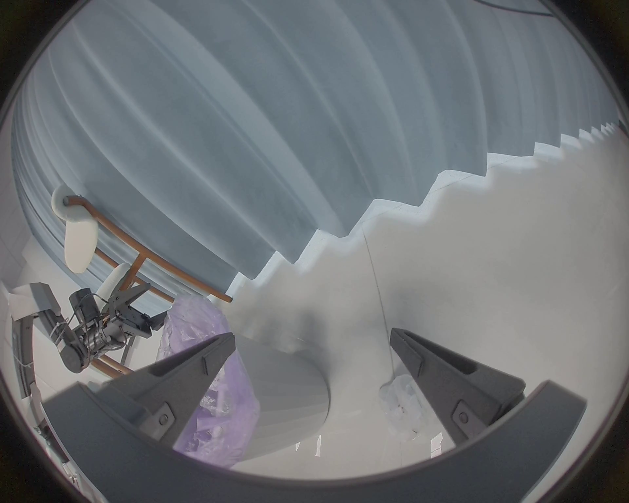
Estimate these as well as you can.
Can you tell how far pixel (x=265, y=332) is from the camera? Approx. 453 millimeters
Kindly provide the distance between pixel (x=396, y=279) and pixel (x=328, y=320). Approx. 174 millimeters
What is the true 3D distance from pixel (x=270, y=240) to pixel (x=364, y=106)? Approx. 378 millimeters
Tell me: pixel (x=328, y=320) or pixel (x=364, y=106), which is nearer the camera? Pixel (x=364, y=106)
does pixel (x=374, y=381) sit closer to the lens than pixel (x=376, y=245) does
True or false? True
distance camera pixel (x=270, y=240) Approx. 451 millimeters
how far pixel (x=374, y=381) from pixel (x=376, y=245) Approx. 306 millimeters
Depth of pixel (x=396, y=279) from the viewer? Approx. 334 millimeters
